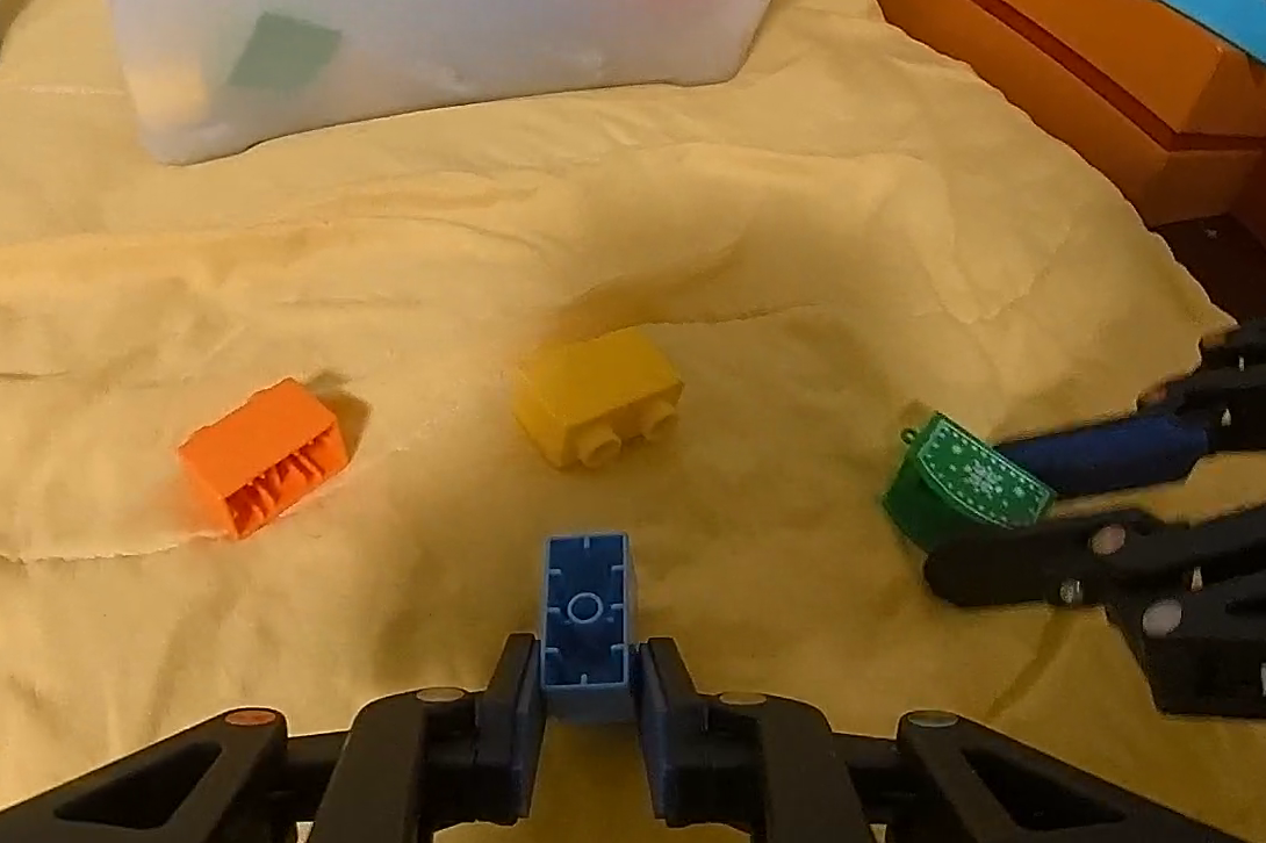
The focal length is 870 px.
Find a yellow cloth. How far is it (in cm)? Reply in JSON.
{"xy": [11, 359], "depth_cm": 18.7}
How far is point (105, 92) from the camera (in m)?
0.26
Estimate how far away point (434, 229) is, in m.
0.23
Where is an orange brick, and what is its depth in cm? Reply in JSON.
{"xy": [266, 458], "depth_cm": 17.0}
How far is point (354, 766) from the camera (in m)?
0.09
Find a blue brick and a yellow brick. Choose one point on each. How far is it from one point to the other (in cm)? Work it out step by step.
Blue brick: at (588, 611), depth ≈ 15.4 cm
Yellow brick: at (599, 396), depth ≈ 18.7 cm
Offset across the image ≈ 4.1 cm
Depth offset = 18.7 - 15.4 = 3.3 cm
Total distance = √(offset across the image² + depth offset²) = √(4.1² + 3.3²) = 5.3 cm
